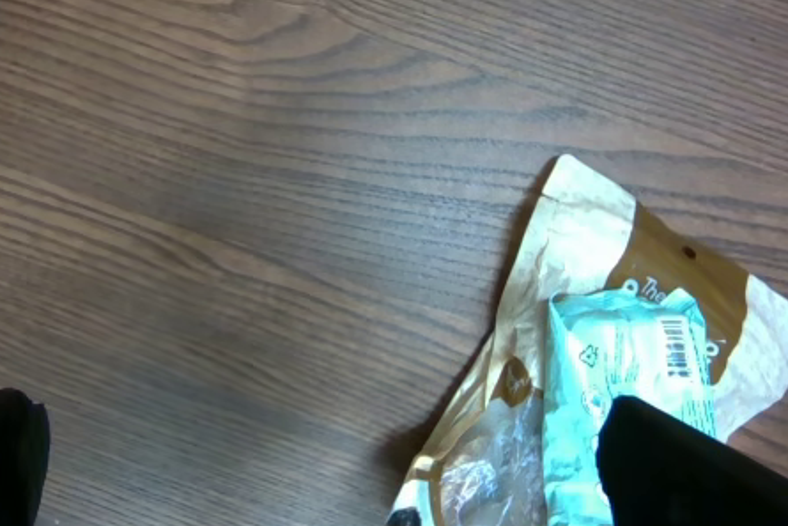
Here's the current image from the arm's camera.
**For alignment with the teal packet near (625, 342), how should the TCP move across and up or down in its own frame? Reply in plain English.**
You'd move 13.1 centimeters right and 7.8 centimeters down.

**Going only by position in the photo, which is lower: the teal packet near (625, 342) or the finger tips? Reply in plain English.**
The finger tips are lower in the photo.

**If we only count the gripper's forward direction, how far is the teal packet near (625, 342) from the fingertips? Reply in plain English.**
That'd be 12.1 centimeters.

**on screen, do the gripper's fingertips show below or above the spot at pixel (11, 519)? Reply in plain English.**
In the picture, the gripper's fingertips are above the spot at pixel (11, 519).

